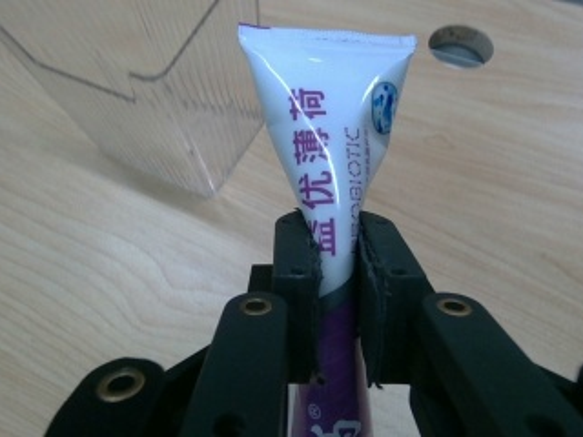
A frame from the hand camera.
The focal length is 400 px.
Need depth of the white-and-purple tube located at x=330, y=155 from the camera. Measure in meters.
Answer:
0.087 m
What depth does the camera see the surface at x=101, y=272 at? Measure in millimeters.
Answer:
240 mm
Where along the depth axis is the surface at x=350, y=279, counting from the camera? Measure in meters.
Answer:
0.092 m
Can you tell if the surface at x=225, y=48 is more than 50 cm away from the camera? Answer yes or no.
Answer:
no
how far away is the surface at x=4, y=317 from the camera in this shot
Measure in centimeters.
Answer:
23.0 cm
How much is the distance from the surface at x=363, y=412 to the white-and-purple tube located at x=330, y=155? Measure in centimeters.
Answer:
5.8 cm
